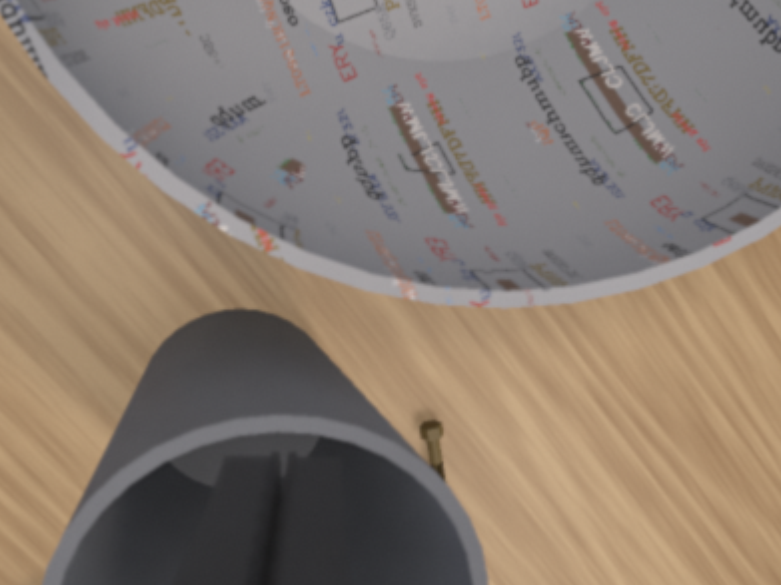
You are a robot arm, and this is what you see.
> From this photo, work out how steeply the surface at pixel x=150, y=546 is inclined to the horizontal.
~84 degrees
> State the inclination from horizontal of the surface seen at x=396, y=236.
~69 degrees
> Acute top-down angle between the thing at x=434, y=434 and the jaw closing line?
~80 degrees
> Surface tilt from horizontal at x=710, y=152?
~65 degrees
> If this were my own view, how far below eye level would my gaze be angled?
~71 degrees
